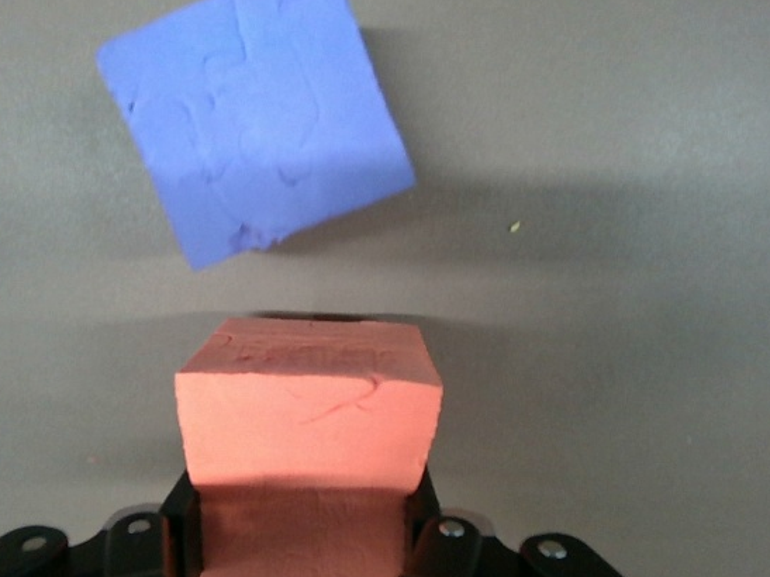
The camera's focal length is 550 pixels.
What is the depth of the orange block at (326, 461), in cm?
13.2
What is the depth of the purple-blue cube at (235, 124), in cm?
13.0
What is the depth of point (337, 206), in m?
0.135
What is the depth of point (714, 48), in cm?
18.2
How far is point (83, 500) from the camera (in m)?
0.213
